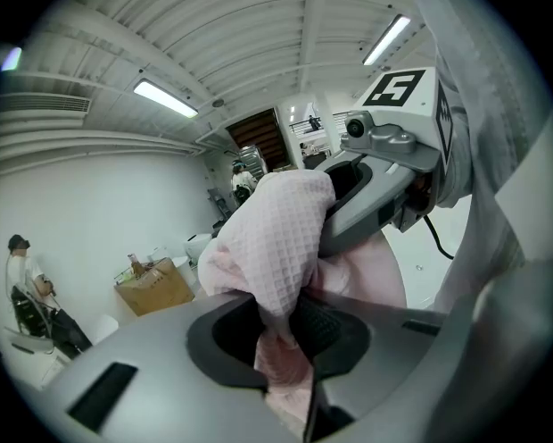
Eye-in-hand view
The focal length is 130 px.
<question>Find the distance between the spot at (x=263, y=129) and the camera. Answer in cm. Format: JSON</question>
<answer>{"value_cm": 334.0}</answer>
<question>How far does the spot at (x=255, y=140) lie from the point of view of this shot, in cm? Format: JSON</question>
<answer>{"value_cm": 363.0}</answer>
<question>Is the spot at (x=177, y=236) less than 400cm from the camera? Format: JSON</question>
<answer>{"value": true}</answer>
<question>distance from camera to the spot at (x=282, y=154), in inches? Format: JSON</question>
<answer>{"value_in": 170.8}</answer>
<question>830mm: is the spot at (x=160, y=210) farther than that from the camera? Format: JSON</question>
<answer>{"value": true}</answer>
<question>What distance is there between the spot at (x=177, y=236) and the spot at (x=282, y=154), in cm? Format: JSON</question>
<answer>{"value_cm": 394.0}</answer>
